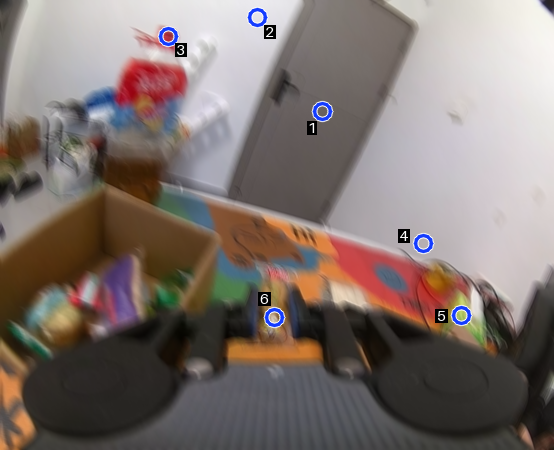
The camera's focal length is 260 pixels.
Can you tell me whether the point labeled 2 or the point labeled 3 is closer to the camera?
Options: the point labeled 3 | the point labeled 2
the point labeled 3
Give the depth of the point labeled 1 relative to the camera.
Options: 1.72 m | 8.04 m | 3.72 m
1.72 m
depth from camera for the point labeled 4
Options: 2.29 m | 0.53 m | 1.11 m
1.11 m
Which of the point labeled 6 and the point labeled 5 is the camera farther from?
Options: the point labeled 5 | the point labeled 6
the point labeled 5
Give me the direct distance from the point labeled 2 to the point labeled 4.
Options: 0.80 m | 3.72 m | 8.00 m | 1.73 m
1.73 m
